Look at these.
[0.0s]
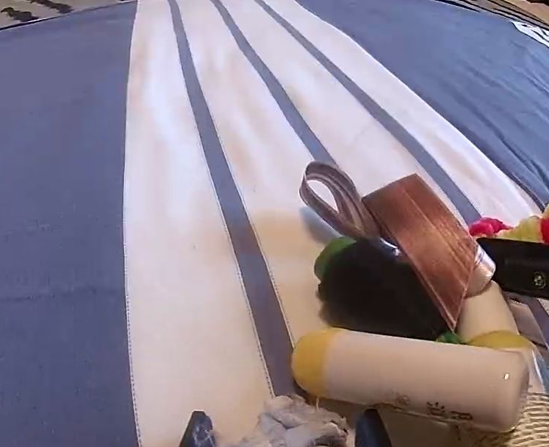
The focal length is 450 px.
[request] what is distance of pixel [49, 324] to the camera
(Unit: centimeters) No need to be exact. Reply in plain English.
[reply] Measured from the camera, pixel [49, 324] is 14 centimetres away.
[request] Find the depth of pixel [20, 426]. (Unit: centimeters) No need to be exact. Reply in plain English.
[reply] The z-distance from the camera to pixel [20, 426] is 11 centimetres.
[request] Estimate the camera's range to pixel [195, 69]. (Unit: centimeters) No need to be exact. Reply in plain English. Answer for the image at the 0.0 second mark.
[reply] Relative to the camera, pixel [195, 69] sits at a depth of 33 centimetres.
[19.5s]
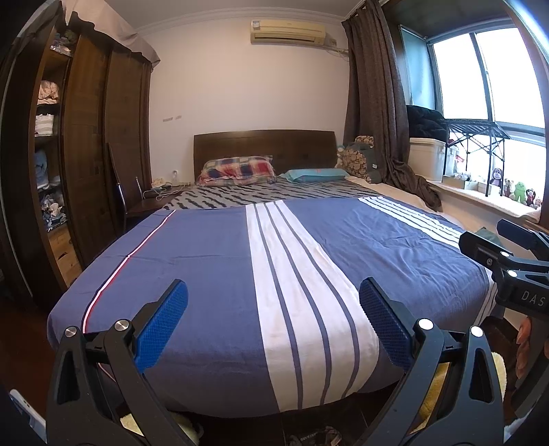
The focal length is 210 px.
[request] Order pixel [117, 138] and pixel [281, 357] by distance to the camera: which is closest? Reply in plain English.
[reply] Pixel [117, 138] and pixel [281, 357] differ in depth, and the closer of them is pixel [281, 357].
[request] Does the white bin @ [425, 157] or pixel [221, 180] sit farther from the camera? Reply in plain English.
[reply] Of the two, the white bin @ [425, 157] and pixel [221, 180], the farther is pixel [221, 180].
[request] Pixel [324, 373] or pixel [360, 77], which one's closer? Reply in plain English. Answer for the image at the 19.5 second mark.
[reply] Comparing how far pixel [360, 77] and pixel [324, 373] are from the camera, the nearer is pixel [324, 373].
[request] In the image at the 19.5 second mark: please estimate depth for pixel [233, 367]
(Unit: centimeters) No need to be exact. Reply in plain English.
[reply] Pixel [233, 367] lies at roughly 27 centimetres from the camera.
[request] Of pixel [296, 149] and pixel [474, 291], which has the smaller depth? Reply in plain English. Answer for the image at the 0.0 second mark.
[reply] The nearer to the camera, of pixel [296, 149] and pixel [474, 291], is pixel [474, 291].
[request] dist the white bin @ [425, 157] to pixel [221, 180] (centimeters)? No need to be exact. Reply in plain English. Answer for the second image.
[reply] The distance of the white bin @ [425, 157] from pixel [221, 180] is about 166 centimetres.
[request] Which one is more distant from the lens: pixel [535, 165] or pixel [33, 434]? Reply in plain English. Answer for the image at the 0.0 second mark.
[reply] As for pixel [535, 165] and pixel [33, 434], the farther away is pixel [535, 165].
